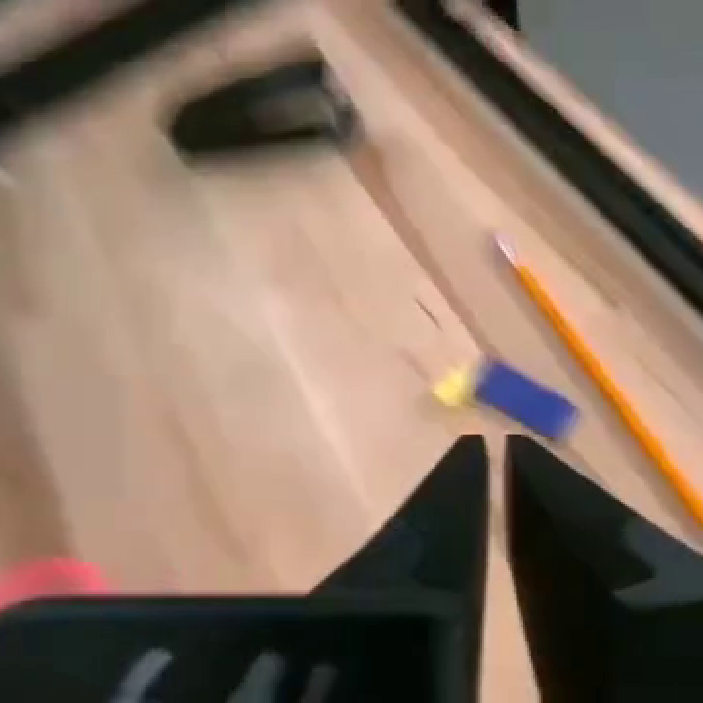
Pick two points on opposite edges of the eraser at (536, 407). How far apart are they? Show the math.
Physical span ≈ 4.8 cm
Edge pixels: (479, 375), (569, 425)
Span in pixels = √((569 - 479)² + (425 - 375)²) = 103 px
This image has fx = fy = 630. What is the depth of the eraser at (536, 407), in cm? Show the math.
Distance = focal length × physical span / span in pixels = 630 × 4.8 / 103 = 29.4 cm
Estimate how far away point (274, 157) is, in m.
0.398
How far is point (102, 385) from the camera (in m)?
0.344
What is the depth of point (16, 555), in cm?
30.7
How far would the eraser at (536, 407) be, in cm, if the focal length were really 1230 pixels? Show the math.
Distance = focal length × physical span / span in pixels = 1230 × 4.8 / 103 = 57.3 cm
